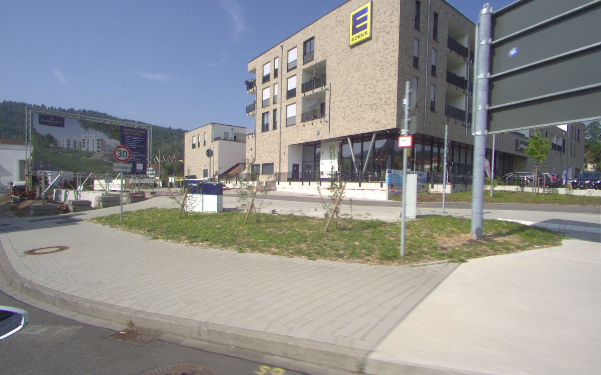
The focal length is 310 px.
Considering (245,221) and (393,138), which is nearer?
(245,221)

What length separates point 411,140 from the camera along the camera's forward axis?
5.74 meters

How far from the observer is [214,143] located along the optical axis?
54003 mm

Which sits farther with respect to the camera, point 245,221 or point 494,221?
point 494,221

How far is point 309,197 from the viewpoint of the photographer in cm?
2287

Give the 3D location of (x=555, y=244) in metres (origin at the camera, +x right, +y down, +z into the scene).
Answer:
(6.46, 1.25, 7.81)

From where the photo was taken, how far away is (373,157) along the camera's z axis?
28787 mm

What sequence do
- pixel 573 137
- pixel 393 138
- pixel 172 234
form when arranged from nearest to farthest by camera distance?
pixel 172 234 < pixel 393 138 < pixel 573 137

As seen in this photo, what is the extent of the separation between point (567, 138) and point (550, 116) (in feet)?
217

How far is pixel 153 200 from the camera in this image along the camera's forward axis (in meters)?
18.7

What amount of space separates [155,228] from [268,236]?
12.4 ft

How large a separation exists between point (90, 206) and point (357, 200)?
16608 mm

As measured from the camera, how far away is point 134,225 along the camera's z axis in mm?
10068

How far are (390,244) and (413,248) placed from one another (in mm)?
474

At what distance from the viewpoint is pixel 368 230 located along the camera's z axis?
8.32m

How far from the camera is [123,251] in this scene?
20.9 ft

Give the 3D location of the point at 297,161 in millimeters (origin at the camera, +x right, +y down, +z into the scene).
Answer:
(-444, -3722, 37022)

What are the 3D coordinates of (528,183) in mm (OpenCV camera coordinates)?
(18993, -773, 25633)

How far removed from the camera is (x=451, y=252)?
643 cm

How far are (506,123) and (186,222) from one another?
928cm

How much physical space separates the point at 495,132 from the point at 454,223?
333 centimetres

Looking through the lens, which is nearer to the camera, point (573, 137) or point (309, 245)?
point (309, 245)

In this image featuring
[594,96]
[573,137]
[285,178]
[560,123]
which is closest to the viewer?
[594,96]
